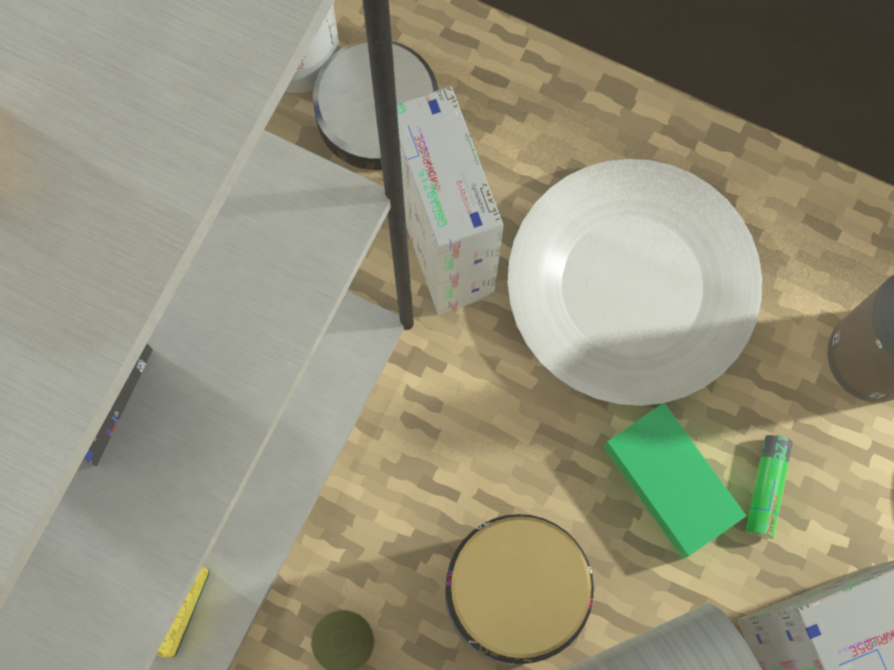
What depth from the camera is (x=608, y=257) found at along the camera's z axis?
1.039m

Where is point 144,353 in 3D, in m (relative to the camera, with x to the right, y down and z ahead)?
(-0.141, 0.009, 0.721)

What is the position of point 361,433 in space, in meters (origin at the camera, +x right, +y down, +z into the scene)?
(-0.057, 0.065, 1.017)

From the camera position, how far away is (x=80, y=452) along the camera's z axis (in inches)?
17.69

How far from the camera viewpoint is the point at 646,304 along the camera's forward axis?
1.033m

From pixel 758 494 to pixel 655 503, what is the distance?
0.228 ft

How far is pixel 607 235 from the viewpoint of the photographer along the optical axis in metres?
1.043

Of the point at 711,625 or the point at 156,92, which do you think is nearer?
the point at 156,92

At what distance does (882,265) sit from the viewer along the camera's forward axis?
1043mm

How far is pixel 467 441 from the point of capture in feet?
3.334

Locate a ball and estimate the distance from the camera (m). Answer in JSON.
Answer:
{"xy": [342, 640], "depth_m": 0.949}

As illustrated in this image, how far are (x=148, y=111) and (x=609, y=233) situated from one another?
0.611 meters

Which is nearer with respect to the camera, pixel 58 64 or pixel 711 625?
pixel 58 64

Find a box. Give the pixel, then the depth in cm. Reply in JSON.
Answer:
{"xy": [448, 201], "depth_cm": 87.5}

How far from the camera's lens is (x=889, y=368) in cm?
93.7

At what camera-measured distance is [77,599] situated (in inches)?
27.88

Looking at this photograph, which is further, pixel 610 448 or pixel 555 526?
pixel 610 448

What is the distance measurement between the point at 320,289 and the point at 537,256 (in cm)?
31.6

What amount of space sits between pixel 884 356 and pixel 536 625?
0.265 m
